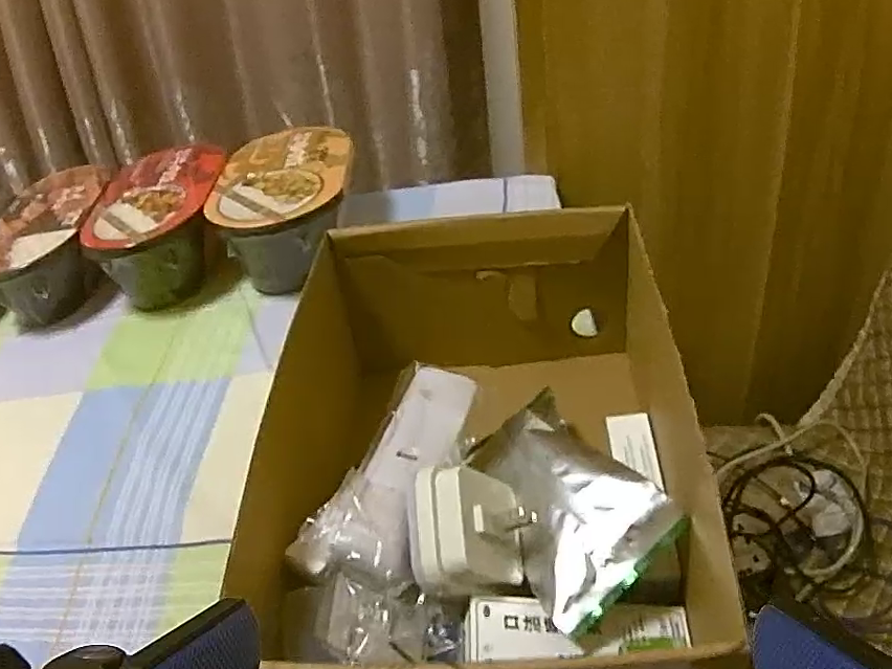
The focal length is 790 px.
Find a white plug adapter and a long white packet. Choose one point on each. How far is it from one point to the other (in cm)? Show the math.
White plug adapter: at (466, 526), depth ≈ 36.9 cm
Long white packet: at (423, 425), depth ≈ 43.6 cm
Offset in the image plane ≈ 5.3 cm
Depth offset = 43.6 − 36.9 = 6.7 cm
Total distance = √(offset in the image plane² + depth offset²) = √(5.3² + 6.7²) = 8.5 cm
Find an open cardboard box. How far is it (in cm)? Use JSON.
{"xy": [275, 425], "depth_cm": 40.2}
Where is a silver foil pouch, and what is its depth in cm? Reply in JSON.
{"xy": [586, 514], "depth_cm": 38.4}
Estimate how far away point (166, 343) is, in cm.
65.8
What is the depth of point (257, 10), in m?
1.424
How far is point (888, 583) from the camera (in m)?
0.779
